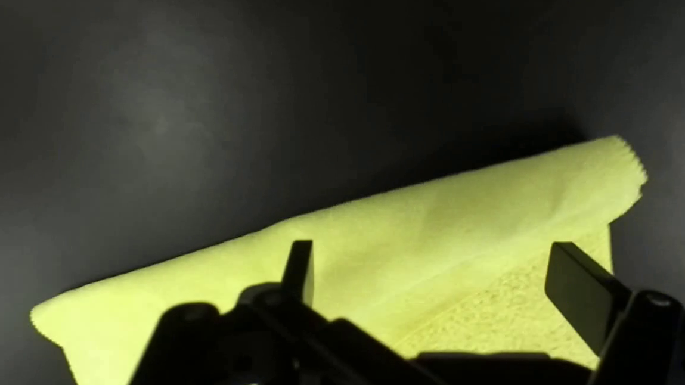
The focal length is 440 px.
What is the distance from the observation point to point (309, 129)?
0.233 meters

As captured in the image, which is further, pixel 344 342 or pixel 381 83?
pixel 381 83

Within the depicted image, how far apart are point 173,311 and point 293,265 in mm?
38

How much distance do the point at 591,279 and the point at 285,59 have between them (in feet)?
0.555

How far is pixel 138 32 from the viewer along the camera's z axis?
0.242 meters

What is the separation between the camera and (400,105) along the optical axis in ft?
0.708

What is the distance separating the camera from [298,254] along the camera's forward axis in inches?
5.62

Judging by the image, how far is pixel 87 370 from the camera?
0.323 metres

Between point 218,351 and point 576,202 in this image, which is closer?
point 218,351

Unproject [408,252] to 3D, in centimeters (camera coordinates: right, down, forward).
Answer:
(3.3, 3.0, 21.7)

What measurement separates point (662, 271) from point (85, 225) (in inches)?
13.24

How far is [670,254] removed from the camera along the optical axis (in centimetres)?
20.3

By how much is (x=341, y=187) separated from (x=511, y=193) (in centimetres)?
8.8

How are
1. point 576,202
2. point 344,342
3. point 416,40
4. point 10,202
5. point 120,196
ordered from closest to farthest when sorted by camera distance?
point 344,342
point 576,202
point 416,40
point 120,196
point 10,202

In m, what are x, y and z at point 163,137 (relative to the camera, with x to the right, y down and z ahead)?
(-0.105, -0.032, 0.258)

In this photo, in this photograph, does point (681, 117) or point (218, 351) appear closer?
point (218, 351)

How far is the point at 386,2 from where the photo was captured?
0.669ft

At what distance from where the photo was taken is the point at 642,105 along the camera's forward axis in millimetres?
188

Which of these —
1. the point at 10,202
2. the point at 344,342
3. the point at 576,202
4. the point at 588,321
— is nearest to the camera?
the point at 344,342

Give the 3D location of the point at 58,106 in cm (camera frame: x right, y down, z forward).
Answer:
(-17.4, -5.2, 27.2)

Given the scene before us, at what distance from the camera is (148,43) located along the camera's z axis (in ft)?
0.795

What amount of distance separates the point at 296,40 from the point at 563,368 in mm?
185

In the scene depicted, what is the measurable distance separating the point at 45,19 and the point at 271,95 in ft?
0.469
